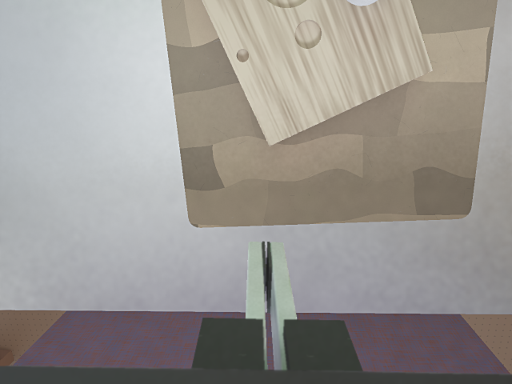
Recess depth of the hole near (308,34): 0.5 cm
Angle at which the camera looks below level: 74 degrees
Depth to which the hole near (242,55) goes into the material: 0.6 cm
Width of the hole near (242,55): 1.1 cm
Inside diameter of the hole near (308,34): 2.2 cm
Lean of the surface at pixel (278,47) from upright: 90 degrees
